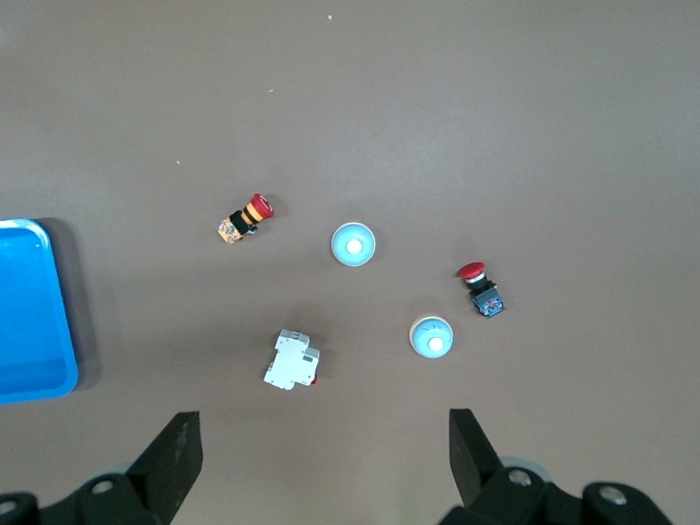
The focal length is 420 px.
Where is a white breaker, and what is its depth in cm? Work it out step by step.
Pixel: (292, 361)
Endpoints: (285, 389), (304, 334)
Size in pixels = sqrt((304 - 285)^2 + (389 - 334)^2) = 58 px
Actual size ≈ 8.3 cm
Distance = focal length * actual size / size in pixels = 420 * 8.3 / 58 = 60.1 cm
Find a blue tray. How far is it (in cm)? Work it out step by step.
Pixel: (62, 329)
Endpoints: (39, 223), (39, 399)
Size in pixels = 399 - 223 = 176 px
Actual size ≈ 25.7 cm
Distance = focal length * actual size / size in pixels = 420 * 25.7 / 176 = 61.3 cm
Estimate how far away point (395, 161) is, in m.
0.606
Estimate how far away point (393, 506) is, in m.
0.685
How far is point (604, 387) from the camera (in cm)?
66.0
